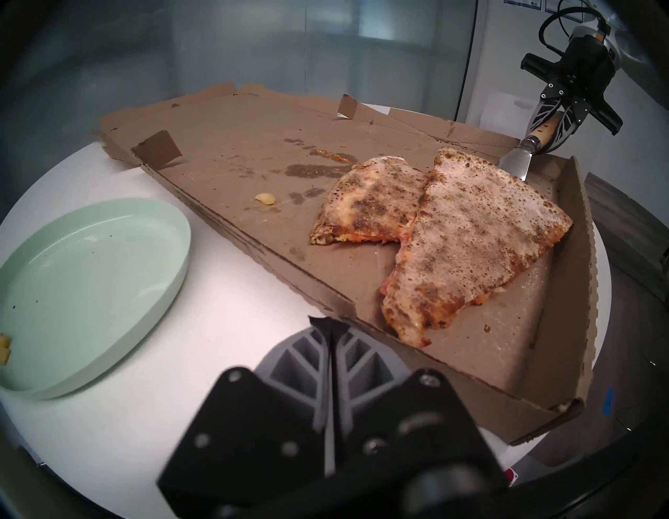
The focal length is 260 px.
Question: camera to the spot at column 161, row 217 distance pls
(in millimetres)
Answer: 197 millimetres.

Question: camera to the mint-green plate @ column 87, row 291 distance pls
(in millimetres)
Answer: 144 millimetres.

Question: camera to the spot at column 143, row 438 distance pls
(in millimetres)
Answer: 88 millimetres.

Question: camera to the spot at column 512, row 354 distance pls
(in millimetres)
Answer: 124 millimetres.

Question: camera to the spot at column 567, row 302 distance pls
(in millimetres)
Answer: 122 millimetres.

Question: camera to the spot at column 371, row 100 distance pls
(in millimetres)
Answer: 1157 millimetres.

